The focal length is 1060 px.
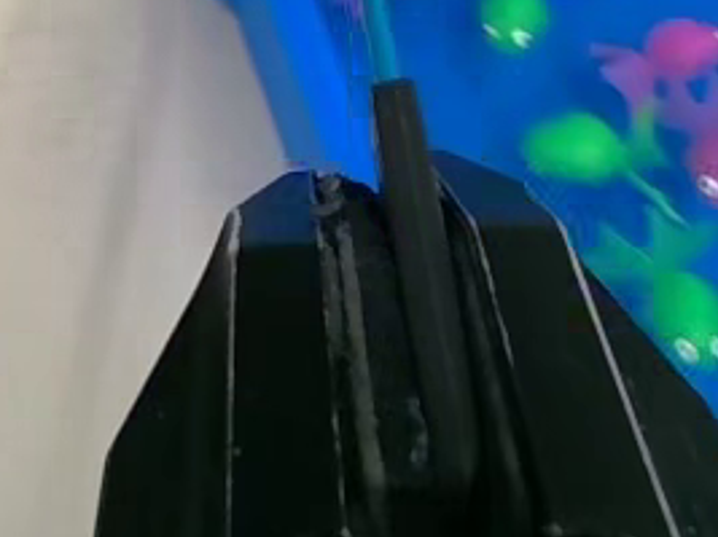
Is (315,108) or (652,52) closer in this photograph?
(315,108)

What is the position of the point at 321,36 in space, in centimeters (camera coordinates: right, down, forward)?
(-0.8, -4.6, 20.7)

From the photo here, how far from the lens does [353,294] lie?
0.240 ft

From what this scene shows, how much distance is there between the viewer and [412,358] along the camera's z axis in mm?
69

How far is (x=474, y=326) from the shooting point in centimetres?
7.0

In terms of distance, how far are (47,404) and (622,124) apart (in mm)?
159

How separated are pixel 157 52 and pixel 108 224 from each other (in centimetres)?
5.4

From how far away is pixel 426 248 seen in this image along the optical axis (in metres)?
0.074

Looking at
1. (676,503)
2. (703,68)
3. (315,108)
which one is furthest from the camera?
(703,68)

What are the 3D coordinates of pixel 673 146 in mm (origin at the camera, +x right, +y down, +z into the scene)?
(80, -31, 269)

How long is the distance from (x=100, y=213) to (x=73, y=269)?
0.66 inches

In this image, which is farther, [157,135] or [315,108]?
[157,135]

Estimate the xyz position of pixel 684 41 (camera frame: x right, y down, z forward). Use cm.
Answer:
(8.6, -6.0, 27.8)

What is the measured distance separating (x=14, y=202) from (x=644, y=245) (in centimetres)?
16.1

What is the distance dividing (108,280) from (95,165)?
0.034 meters

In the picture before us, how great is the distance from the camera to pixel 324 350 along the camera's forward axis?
0.218ft

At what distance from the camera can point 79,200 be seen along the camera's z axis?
0.278m

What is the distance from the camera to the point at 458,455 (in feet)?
0.215

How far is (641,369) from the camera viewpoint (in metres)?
0.068

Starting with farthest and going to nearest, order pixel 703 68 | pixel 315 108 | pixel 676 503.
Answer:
pixel 703 68, pixel 315 108, pixel 676 503

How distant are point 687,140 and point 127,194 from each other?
0.146 meters

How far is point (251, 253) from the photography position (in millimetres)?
74

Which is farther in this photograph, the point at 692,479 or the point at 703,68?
the point at 703,68
